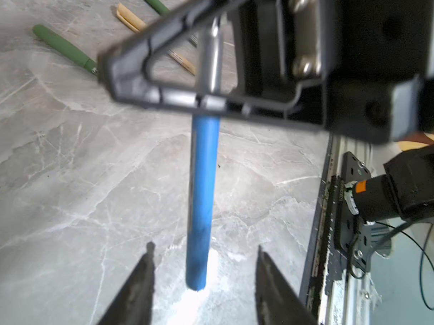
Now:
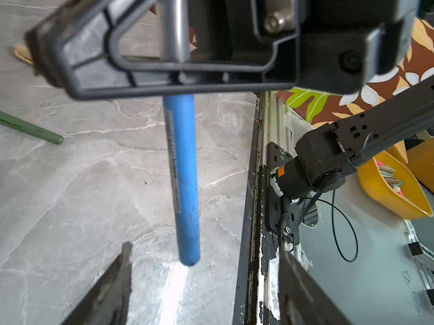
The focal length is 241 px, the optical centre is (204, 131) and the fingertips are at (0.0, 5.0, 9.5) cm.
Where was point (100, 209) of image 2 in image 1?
[176, 182]
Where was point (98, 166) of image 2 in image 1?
[177, 139]
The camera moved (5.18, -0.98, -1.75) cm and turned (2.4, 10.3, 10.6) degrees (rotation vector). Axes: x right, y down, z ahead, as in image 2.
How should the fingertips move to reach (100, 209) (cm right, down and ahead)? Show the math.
Match in image 1: (176, 182)
Lens distortion: small
Without the rotation = (176, 182) rotated by (-2.4, -10.3, -10.6) degrees = (142, 203)
Parallax in x = 142 - 100 = 42 px
Pixels from centre = 142 - 204 = -62 px
Depth = (focal length · move right - pixels from centre · move ahead) / parallax = (241 · 5.18 - (-62) · (-1.75)) / 42 = (1248.38 - 108.5) / 42 = 1139.88 / 42 = 27.1 cm
Right of the camera ≈ -11.7 cm
Down from the camera ≈ 8.3 cm
From the fingertips = (right, down, depth) - fingertips = (-11.7, 8.3, 27.1) - (0.0, 5.0, 9.5) = (-11.7, 3.3, 17.6) cm
Is that point where the fingertips would close? no
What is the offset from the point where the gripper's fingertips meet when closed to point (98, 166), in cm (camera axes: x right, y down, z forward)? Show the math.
Match in image 1: (177, 139)
Lens distortion: small
Without the rotation = (177, 139) rotated by (-2.4, -10.3, -10.6) degrees = (135, 159)
Parallax in x = 135 - 98 = 37 px
Pixels from centre = 135 - 204 = -69 px
Depth = (focal length · move right - pixels from centre · move ahead) / parallax = (241 · 5.18 - (-69) · (-1.75)) / 37 = (1248.38 - 120.75) / 37 = 1127.63 / 37 = 30.5 cm
Right of the camera ≈ -13.4 cm
Down from the camera ≈ 4.2 cm
From the fingertips = (right, down, depth) - fingertips = (-13.4, 4.2, 30.5) - (0.0, 5.0, 9.5) = (-13.4, -0.8, 21.0) cm
Is that point where the fingertips would close? no
